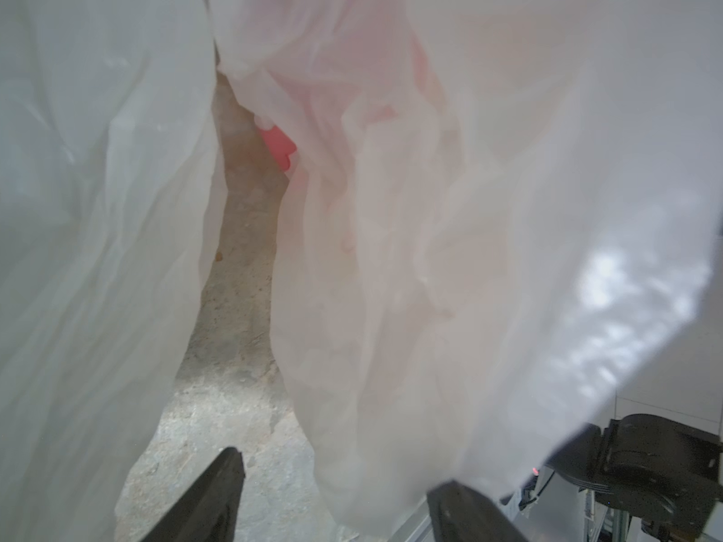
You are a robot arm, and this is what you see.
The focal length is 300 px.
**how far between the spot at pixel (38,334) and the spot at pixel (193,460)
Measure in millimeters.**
Around 74 mm

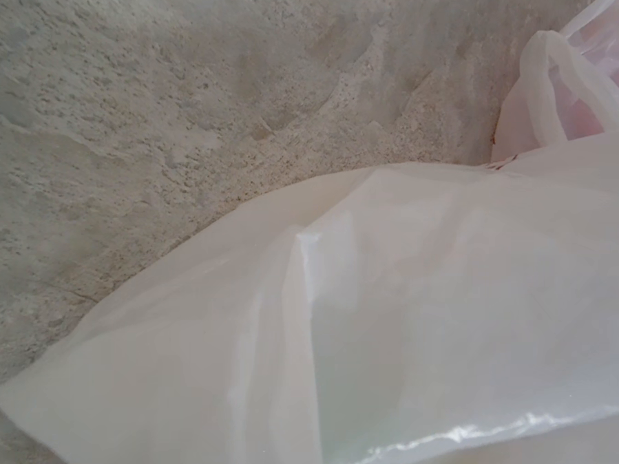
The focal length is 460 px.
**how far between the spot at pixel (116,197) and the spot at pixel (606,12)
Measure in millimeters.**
Around 244 mm

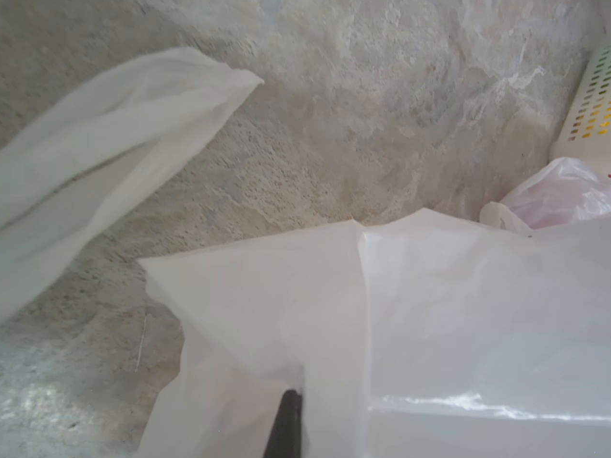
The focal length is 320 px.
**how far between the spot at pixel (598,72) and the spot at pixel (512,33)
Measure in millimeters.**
Around 185 mm

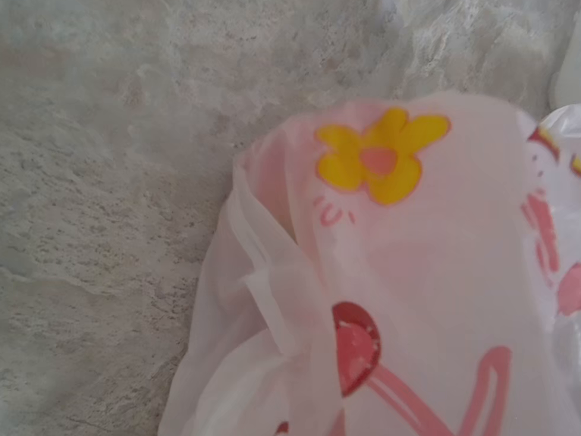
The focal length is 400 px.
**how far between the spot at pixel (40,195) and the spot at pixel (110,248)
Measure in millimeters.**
Around 25 mm

